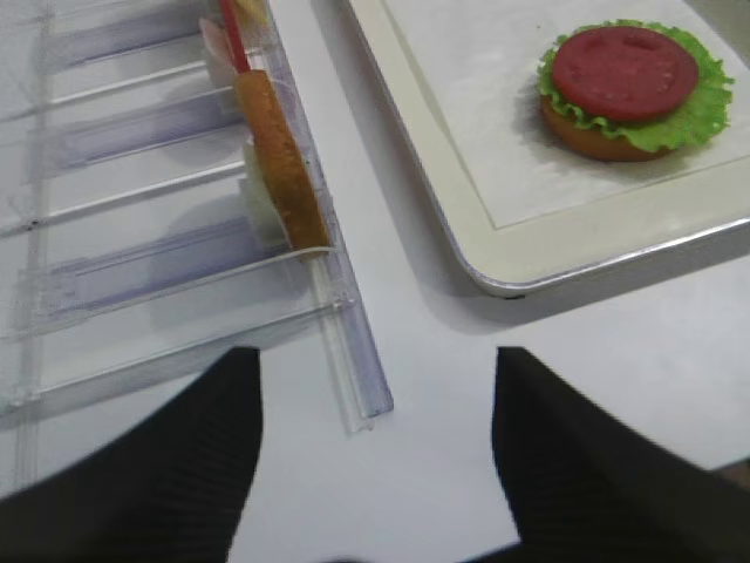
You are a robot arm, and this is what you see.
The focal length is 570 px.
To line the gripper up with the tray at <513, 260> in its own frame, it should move 7.7 cm to the right and 4.9 cm down.
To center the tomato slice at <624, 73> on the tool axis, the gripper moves 15.1 cm to the right and 4.5 cm up.
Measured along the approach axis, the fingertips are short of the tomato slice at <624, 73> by 26.1 cm.
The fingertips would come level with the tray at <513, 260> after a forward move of 19.1 cm.
